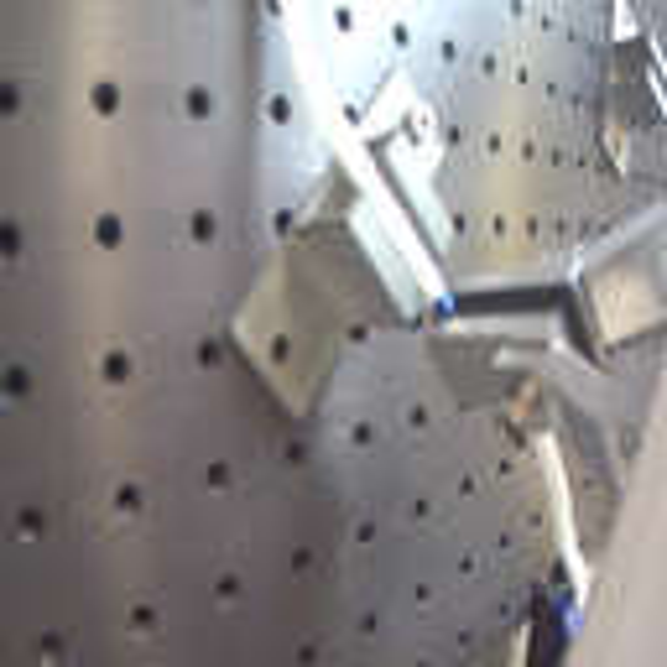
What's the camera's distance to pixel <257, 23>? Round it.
14 centimetres
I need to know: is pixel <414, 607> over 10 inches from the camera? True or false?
False
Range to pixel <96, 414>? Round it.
12 centimetres
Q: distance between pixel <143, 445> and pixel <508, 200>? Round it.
16 centimetres
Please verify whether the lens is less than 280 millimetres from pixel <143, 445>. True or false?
True
